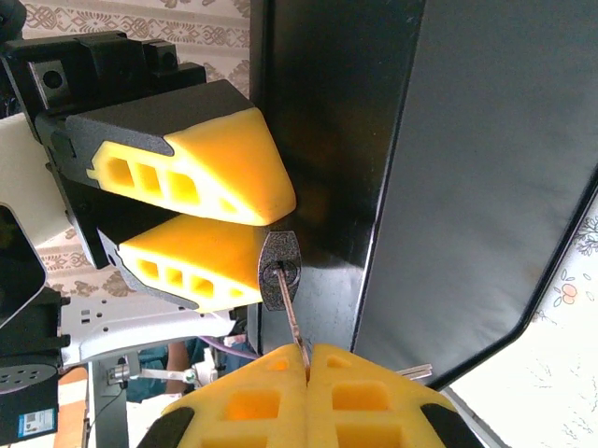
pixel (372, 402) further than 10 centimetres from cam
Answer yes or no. No
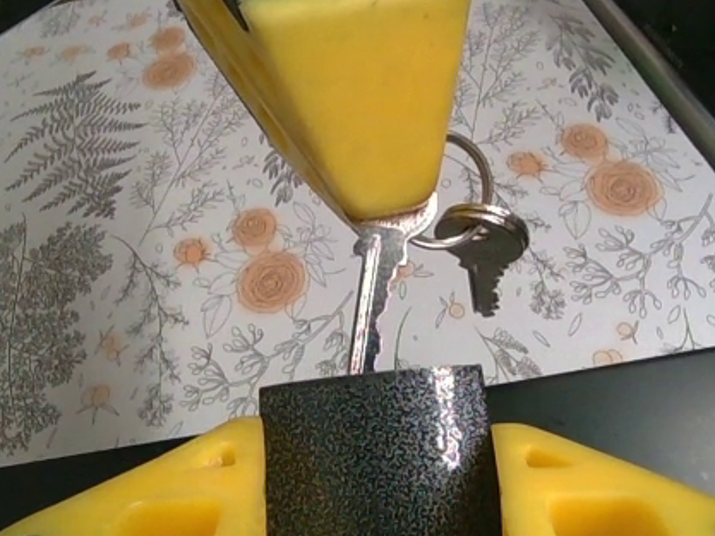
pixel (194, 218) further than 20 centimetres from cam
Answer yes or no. Yes
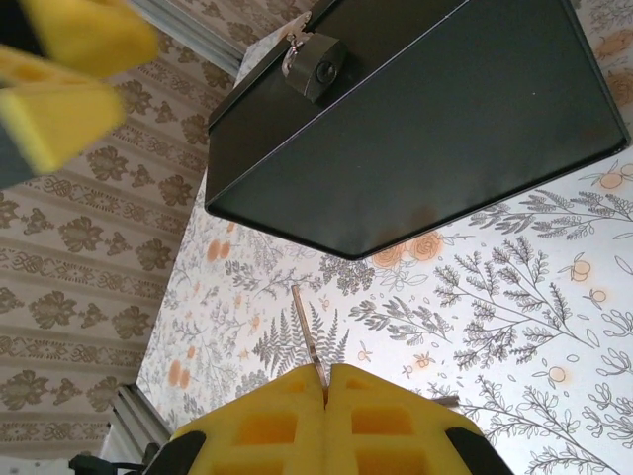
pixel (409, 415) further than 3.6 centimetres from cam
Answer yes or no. Yes
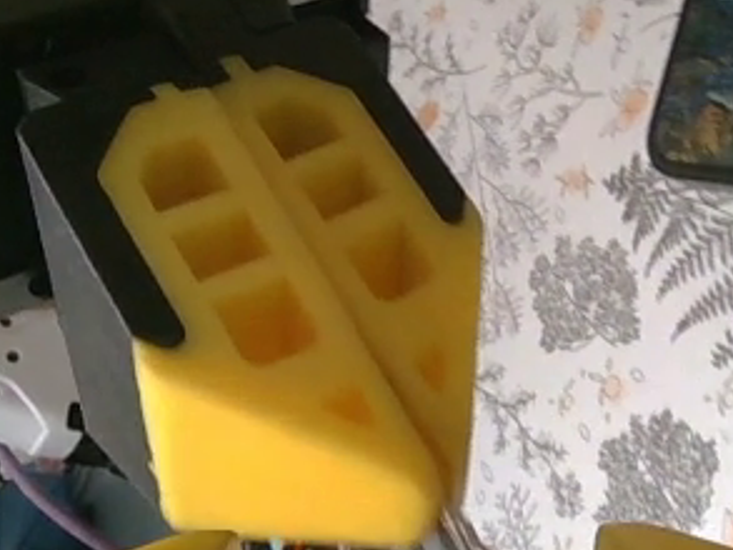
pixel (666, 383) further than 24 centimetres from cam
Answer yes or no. Yes
